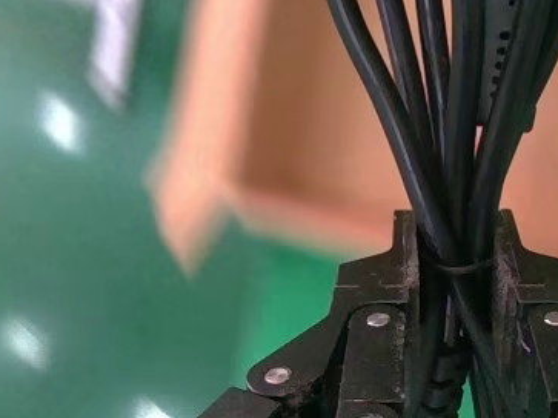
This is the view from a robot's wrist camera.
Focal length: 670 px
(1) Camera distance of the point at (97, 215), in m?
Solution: around 0.516 m
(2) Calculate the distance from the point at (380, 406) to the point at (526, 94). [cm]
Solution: around 7.4 cm
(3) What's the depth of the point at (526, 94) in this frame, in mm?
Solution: around 133 mm
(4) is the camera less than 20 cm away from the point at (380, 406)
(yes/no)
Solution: yes
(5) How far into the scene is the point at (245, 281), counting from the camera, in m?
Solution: around 0.416 m
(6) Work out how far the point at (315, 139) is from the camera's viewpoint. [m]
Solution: around 0.358 m
